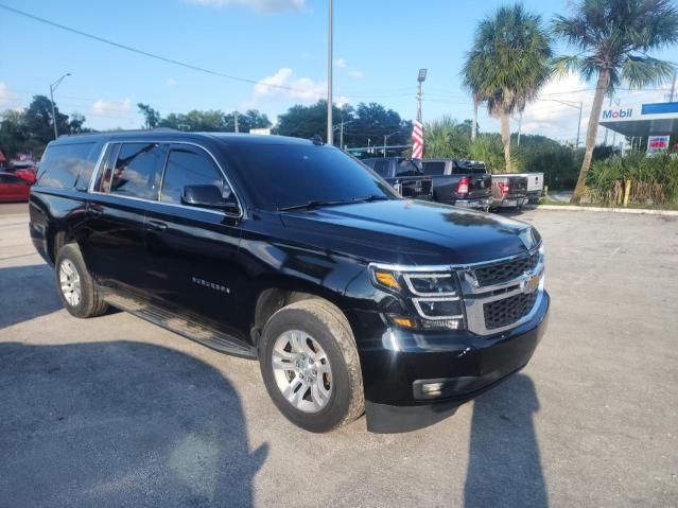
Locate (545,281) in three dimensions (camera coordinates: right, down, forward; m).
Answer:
(3.00, 0.40, 7.03)

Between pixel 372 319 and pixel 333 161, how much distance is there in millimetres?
2169

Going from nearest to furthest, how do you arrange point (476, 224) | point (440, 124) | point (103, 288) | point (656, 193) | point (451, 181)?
point (476, 224) → point (103, 288) → point (451, 181) → point (656, 193) → point (440, 124)

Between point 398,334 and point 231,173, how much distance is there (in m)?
1.80

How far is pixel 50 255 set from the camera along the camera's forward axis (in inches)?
226

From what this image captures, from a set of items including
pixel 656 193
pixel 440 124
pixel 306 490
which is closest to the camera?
pixel 306 490

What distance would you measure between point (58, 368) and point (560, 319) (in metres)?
5.03

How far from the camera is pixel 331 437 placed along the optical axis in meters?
3.14

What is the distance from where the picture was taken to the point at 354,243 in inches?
114

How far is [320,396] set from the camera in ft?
10.1

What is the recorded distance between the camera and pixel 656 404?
3.54 m

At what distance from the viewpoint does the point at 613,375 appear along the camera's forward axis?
4013mm

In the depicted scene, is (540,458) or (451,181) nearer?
(540,458)

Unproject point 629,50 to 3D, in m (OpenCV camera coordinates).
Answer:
(10.37, -7.27, 17.32)

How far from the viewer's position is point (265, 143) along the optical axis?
416 cm

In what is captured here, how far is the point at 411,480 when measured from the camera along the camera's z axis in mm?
2711

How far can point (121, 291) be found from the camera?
15.7 ft

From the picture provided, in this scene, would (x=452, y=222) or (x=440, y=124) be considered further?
(x=440, y=124)

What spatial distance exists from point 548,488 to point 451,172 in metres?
12.0

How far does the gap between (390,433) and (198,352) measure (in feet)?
7.33

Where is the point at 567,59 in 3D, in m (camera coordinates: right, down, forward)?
(8.40, -7.15, 17.88)

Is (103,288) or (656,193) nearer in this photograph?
(103,288)

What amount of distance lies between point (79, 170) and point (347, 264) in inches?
150
